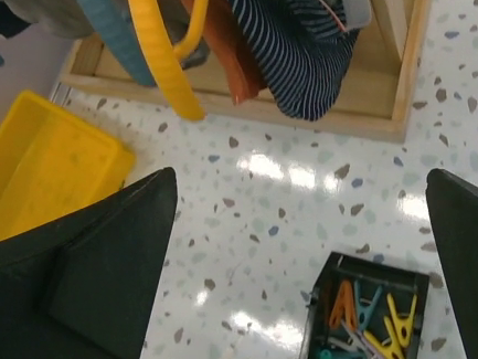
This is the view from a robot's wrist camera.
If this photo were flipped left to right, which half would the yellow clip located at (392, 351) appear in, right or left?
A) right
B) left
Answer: B) left
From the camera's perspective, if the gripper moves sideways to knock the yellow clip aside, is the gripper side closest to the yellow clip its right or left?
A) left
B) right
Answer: B) right
